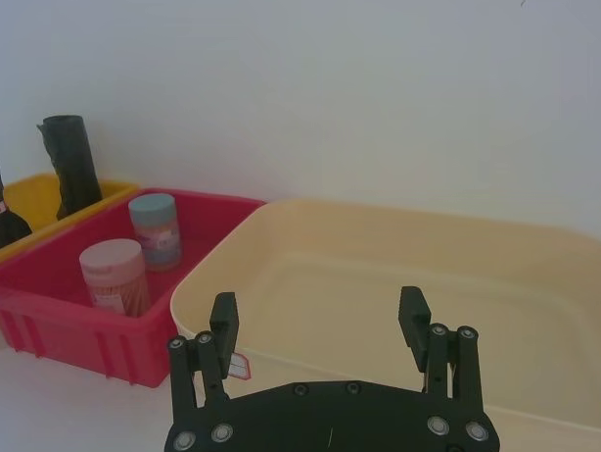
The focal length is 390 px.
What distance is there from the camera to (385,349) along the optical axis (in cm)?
33.5

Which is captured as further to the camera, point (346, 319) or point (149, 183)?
point (149, 183)

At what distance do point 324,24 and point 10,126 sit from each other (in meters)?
0.484

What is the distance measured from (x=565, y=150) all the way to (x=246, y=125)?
12.70 inches

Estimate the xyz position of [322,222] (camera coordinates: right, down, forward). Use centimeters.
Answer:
(2.5, -0.4, 44.5)

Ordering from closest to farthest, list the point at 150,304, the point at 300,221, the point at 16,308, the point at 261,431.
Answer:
the point at 261,431 → the point at 16,308 → the point at 150,304 → the point at 300,221

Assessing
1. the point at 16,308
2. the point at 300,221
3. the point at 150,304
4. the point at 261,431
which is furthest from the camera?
the point at 300,221

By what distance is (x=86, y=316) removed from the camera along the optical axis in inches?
10.74

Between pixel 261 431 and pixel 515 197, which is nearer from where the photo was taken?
pixel 261 431

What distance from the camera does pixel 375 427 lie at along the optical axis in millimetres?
102

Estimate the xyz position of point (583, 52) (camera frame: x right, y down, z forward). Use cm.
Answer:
(23.9, -14.7, 32.1)

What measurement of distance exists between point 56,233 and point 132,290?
13.4 cm

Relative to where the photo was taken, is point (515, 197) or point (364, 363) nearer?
point (364, 363)

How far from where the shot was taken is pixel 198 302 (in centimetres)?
30.7

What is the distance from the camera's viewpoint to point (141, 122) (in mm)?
487

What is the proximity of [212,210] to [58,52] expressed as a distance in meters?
0.277

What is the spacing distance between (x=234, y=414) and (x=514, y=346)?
12.12 inches

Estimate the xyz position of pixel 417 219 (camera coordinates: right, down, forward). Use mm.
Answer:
(122, -7, 401)

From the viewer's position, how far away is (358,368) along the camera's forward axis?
31.7 cm

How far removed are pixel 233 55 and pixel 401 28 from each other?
175mm

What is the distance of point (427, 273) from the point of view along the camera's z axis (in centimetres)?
42.0

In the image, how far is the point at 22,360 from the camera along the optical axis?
32.5 centimetres

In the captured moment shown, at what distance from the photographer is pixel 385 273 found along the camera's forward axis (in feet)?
1.428
